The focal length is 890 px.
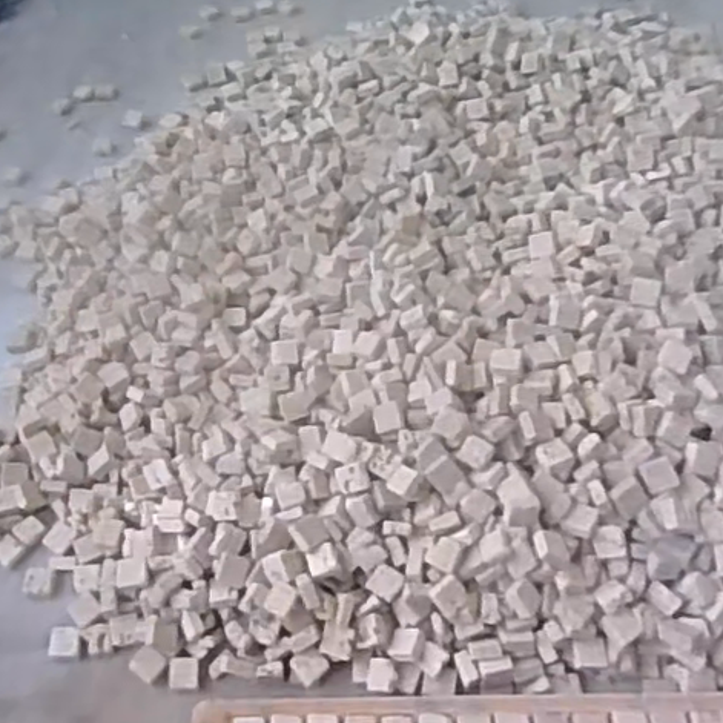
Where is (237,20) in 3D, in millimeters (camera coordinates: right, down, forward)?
(-120, -327, 823)

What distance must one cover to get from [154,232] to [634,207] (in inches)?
12.54

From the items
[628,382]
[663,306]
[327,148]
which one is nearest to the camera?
[628,382]

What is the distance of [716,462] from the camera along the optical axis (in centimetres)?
48.6

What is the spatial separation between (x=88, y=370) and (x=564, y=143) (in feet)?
1.194

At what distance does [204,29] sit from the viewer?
81.6 cm

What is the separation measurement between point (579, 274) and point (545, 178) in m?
0.103

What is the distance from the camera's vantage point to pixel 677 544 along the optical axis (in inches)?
18.13

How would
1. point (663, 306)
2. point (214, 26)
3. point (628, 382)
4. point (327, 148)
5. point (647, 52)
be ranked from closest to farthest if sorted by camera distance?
1. point (628, 382)
2. point (663, 306)
3. point (327, 148)
4. point (647, 52)
5. point (214, 26)

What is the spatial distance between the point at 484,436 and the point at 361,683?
0.140 meters

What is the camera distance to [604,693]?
1.502ft

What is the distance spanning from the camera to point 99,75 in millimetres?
775

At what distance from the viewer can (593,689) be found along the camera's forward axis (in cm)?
46.3

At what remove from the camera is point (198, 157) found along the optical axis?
0.657 m

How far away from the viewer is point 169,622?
0.467 meters

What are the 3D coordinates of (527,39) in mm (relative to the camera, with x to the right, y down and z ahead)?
(126, -252, 699)

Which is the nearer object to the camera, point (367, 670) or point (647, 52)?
point (367, 670)

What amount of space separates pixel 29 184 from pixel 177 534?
350 mm

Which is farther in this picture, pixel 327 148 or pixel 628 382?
pixel 327 148

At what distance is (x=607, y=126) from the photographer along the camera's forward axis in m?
0.646

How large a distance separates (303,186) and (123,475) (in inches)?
9.48

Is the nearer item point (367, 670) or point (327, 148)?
point (367, 670)

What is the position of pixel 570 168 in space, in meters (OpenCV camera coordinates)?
(0.140, -0.134, 0.623)
